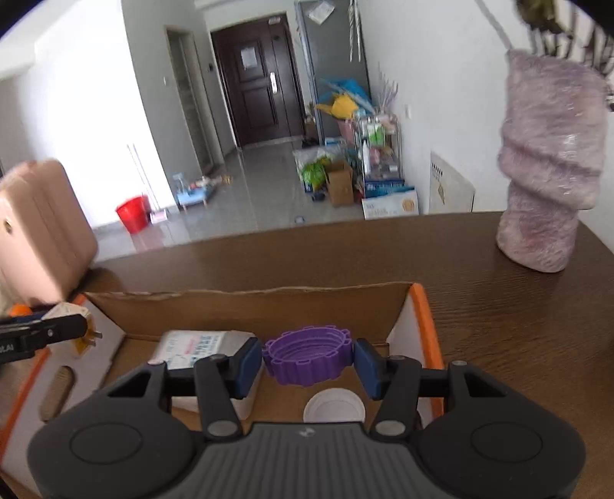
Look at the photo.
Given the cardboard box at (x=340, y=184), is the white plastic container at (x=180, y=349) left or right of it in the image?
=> Left
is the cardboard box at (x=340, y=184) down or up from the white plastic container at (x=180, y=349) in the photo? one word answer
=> Up
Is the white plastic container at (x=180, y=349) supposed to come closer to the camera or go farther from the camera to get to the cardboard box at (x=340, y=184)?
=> Farther
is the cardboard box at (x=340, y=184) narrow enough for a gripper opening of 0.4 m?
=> Yes
